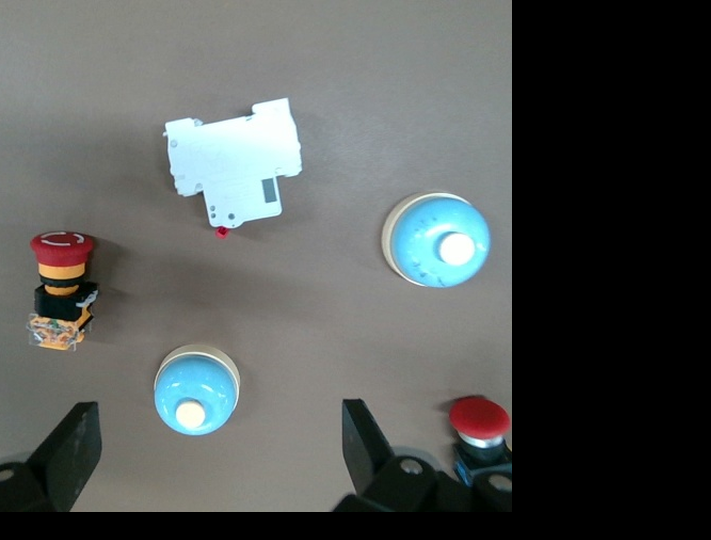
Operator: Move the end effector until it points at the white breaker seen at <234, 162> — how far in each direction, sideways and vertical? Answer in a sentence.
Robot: Aligning the claw with the white breaker seen at <234, 162> in the tool frame takes 4 mm right and 106 mm up.
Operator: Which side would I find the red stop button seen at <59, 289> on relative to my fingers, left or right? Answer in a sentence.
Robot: To reach the red stop button seen at <59, 289>, the hand has to go left.
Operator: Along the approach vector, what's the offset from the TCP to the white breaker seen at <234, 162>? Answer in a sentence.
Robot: The remaining forward travel before the fingers are even with the white breaker seen at <234, 162> is 93 mm.
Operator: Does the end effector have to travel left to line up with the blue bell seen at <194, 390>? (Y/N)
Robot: Y.
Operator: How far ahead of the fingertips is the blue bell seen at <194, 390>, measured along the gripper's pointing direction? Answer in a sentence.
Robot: Measured along the approach axis, the fingertips are short of the blue bell seen at <194, 390> by 112 mm.
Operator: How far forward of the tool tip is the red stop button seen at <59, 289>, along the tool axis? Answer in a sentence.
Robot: The along-axis distance from the fingertips to the red stop button seen at <59, 289> works out to 114 mm.
